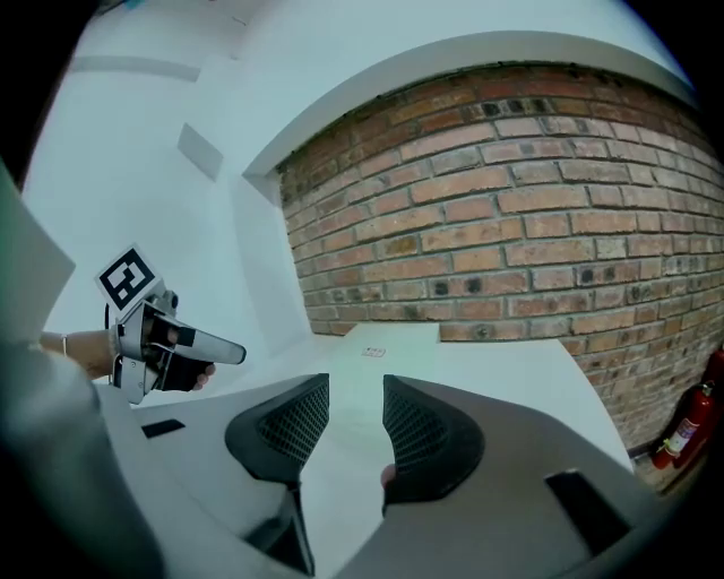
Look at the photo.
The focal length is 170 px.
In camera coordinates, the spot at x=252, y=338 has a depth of 0.494 meters.
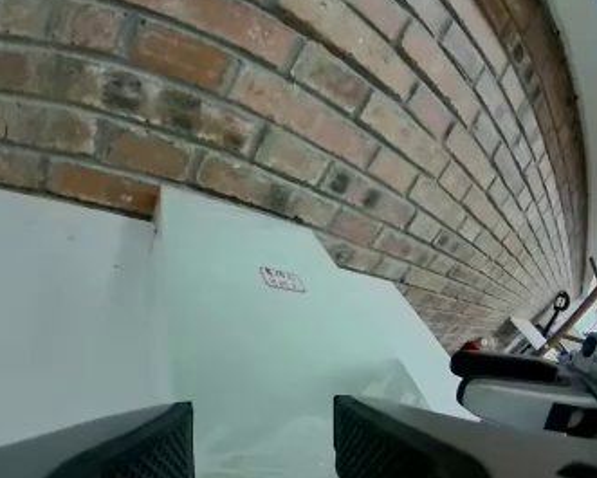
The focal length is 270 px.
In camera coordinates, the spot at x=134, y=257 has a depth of 0.261 meters.
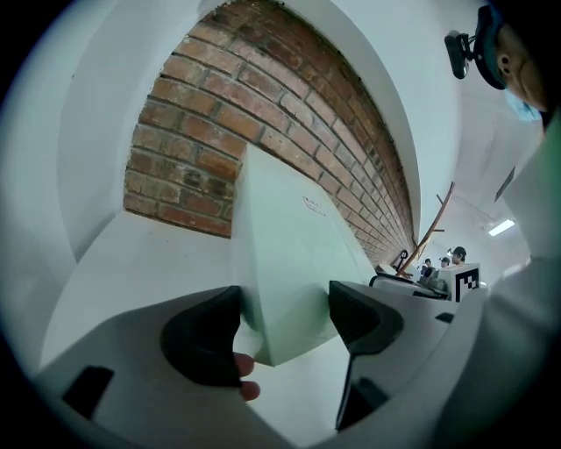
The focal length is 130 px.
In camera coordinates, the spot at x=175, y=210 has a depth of 0.304 meters.
